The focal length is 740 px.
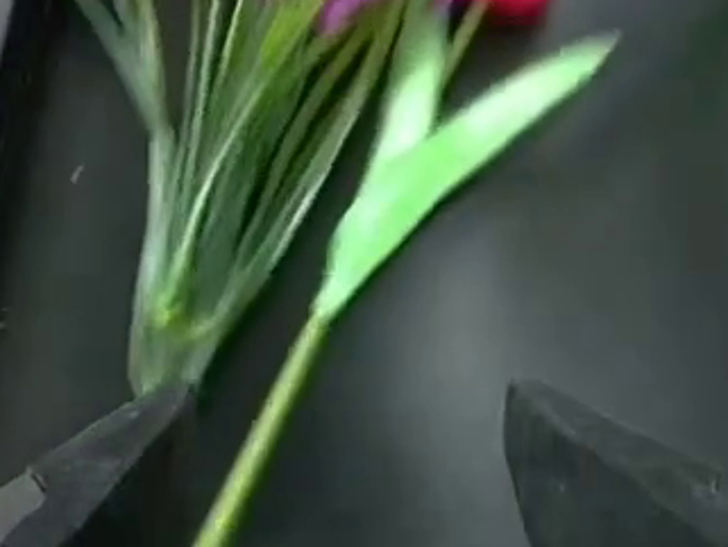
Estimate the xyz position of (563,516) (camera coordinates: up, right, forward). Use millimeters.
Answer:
(-29, 24, 90)

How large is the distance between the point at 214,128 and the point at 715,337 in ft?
0.482

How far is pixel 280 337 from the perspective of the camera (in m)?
0.201

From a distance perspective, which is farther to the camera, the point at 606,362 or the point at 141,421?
the point at 606,362

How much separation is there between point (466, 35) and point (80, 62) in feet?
0.384

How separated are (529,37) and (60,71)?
0.468ft

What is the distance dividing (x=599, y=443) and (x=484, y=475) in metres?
0.115

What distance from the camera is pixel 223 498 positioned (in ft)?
0.621

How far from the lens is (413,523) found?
0.191 meters

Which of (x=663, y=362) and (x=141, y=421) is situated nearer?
(x=141, y=421)

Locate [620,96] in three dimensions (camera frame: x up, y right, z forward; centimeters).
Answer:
(5.2, 7.4, 22.3)

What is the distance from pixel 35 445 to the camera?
19.0 centimetres

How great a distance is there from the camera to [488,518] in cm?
19.2

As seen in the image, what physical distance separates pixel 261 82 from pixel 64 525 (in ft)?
0.527

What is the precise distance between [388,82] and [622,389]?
0.351 feet

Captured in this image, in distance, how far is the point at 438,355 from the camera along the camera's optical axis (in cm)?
20.2

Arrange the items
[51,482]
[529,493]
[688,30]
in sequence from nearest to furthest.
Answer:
[51,482] → [529,493] → [688,30]

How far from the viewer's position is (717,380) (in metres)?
0.203

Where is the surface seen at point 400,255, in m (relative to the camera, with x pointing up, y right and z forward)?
(0.005, 0.010, 0.209)

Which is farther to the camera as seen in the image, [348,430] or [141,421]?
[348,430]

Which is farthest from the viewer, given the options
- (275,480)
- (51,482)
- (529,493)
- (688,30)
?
(688,30)

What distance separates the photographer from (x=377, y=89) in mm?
219

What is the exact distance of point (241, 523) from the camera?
0.620ft
